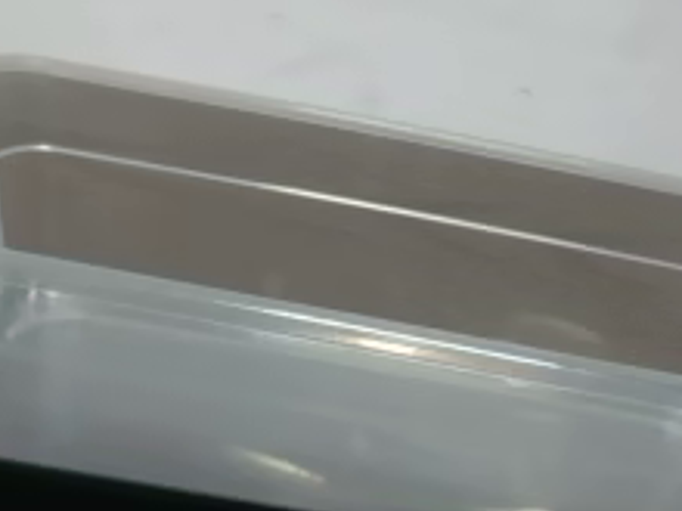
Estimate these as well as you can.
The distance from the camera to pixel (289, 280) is 15.9 inches.
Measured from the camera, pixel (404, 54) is 23.7 inches away.
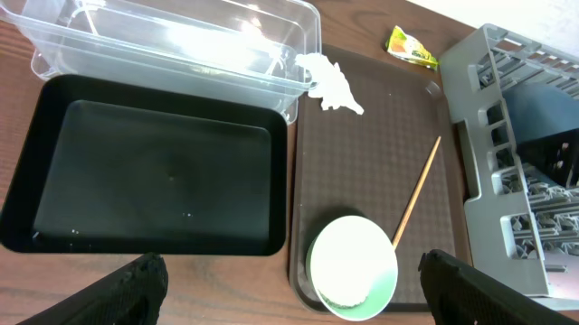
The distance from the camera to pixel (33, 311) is 11.0 inches.
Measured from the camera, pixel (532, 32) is 27.8 inches away.
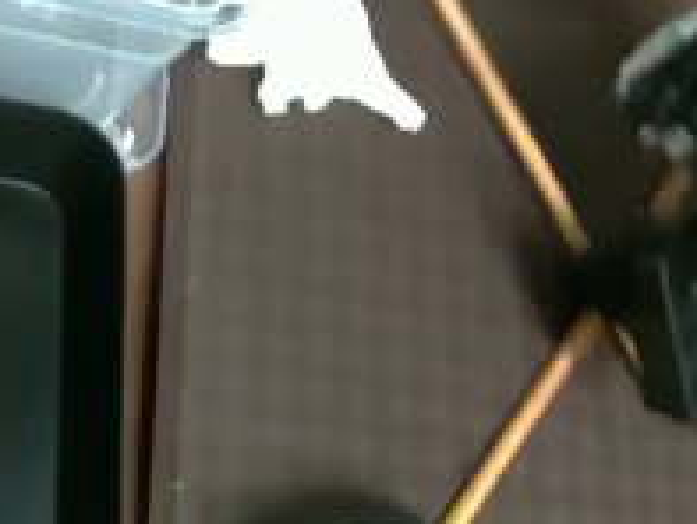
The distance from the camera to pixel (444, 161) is 20.0 inches.
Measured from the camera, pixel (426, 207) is 19.5 inches away.
